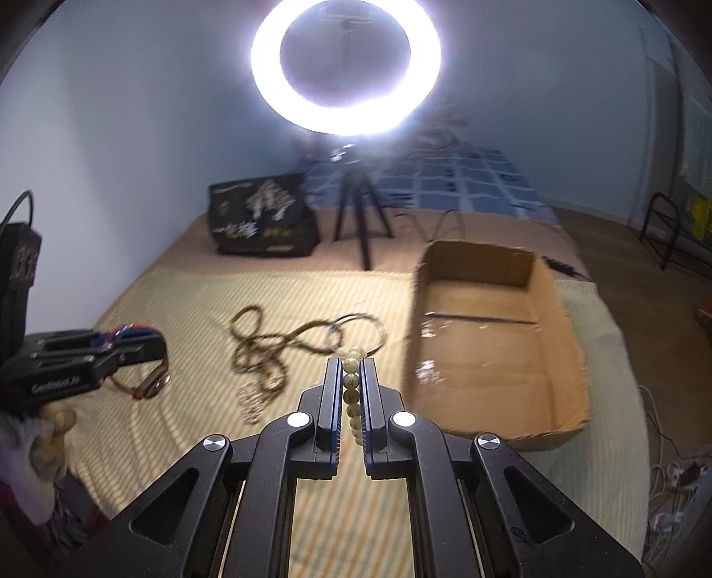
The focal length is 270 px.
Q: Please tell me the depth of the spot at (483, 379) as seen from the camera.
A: About 25.4 cm from the camera.
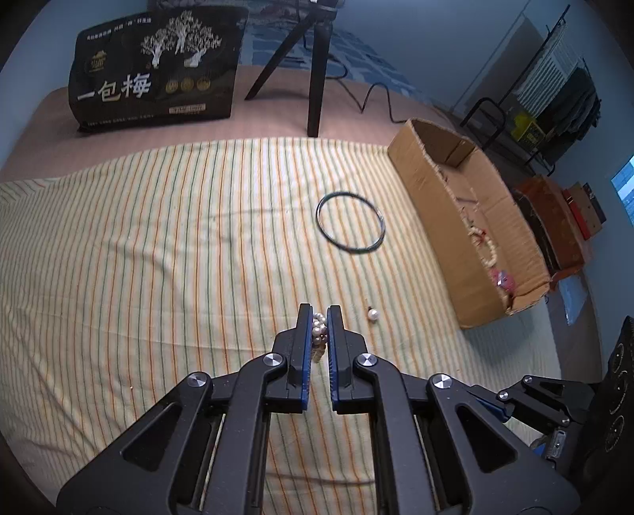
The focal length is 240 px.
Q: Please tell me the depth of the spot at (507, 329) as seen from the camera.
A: About 23.6 cm from the camera.
